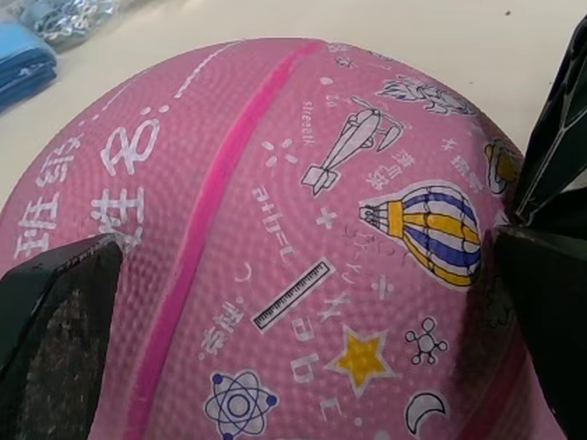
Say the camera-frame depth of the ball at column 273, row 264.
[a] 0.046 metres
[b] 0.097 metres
[b]
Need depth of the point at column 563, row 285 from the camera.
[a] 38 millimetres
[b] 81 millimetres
[b]
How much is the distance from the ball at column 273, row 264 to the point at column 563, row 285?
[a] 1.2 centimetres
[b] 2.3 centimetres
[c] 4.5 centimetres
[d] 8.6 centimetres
[c]
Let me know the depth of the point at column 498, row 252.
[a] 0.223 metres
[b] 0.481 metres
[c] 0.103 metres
[c]
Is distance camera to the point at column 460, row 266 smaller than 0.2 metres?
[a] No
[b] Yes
[b]
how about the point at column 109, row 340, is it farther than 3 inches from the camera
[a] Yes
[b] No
[a]
